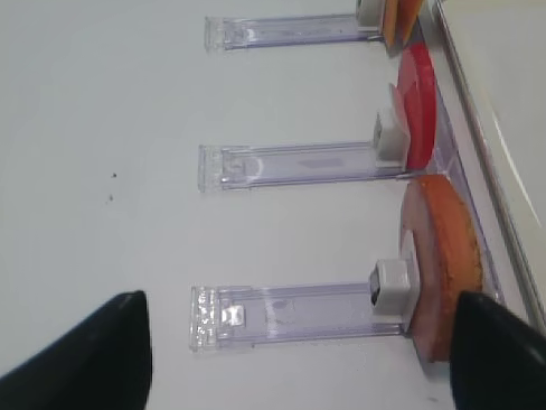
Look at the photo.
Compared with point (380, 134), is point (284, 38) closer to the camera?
no
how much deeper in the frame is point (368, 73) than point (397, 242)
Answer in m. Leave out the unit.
0.083
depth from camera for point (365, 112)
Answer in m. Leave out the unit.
0.395
